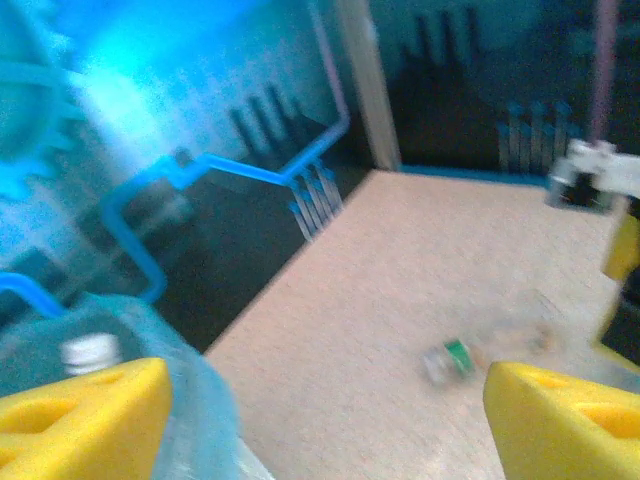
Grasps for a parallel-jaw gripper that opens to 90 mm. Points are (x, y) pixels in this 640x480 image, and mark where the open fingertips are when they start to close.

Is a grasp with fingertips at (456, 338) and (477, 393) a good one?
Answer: Yes

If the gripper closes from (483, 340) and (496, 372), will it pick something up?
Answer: Yes

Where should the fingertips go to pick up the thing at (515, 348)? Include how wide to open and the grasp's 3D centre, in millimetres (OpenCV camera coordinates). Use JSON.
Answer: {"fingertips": [[451, 338], [486, 390]], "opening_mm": 78, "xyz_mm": [176, 147, 462]}

